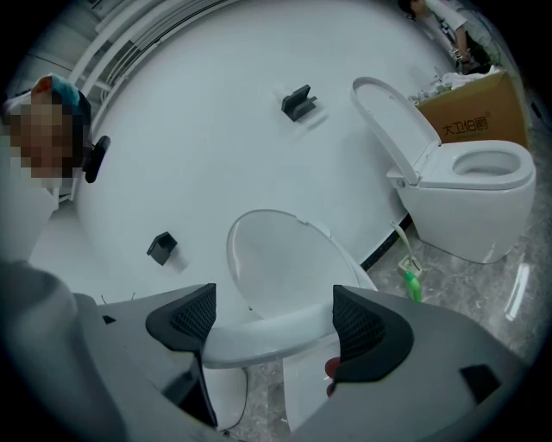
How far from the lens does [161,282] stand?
0.750m

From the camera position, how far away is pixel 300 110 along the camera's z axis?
20.95 inches

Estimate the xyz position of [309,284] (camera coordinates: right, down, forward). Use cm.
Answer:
(10.7, 18.6, 36.2)

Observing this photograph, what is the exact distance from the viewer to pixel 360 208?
26.27 inches

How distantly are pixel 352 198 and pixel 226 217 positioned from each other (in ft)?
2.280

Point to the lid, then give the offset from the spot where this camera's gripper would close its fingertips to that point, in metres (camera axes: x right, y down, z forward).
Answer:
(285, 268), offset (0.041, 0.082, 0.265)

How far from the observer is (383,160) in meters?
0.608

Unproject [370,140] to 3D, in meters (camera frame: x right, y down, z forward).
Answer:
(0.567, -0.480, 0.584)

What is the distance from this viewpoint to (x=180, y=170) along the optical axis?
23.65 inches

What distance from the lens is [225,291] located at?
0.761 m

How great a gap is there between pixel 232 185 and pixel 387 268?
103.8 centimetres

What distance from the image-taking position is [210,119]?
549 millimetres

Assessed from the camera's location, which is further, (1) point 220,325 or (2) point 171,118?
(1) point 220,325

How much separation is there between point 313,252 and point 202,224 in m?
0.601

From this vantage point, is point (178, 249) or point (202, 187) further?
point (178, 249)

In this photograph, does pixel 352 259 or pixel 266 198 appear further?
pixel 266 198

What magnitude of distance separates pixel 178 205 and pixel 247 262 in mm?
561

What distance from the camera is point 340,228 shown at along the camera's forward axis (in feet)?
2.257
